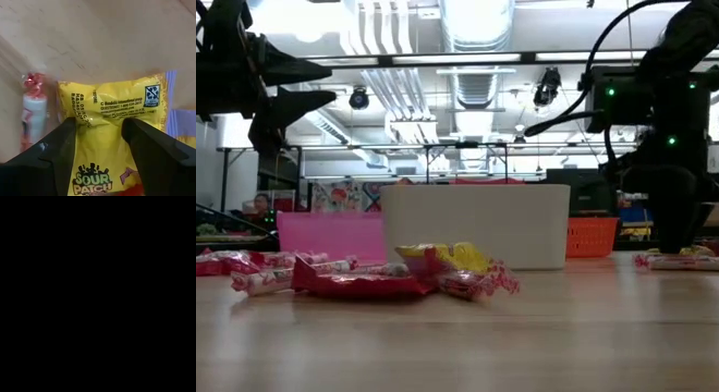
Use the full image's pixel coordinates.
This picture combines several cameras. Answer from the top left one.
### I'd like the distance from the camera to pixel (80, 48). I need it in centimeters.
About 9.7cm from the camera.

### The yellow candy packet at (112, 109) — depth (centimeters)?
It's about 9.7cm away.

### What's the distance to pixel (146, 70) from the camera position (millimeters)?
I'd estimate 103mm.

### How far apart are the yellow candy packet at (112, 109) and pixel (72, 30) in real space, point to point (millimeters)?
Somewhere around 48mm.

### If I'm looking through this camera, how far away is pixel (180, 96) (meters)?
0.108m or so.

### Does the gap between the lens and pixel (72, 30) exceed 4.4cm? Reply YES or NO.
YES.

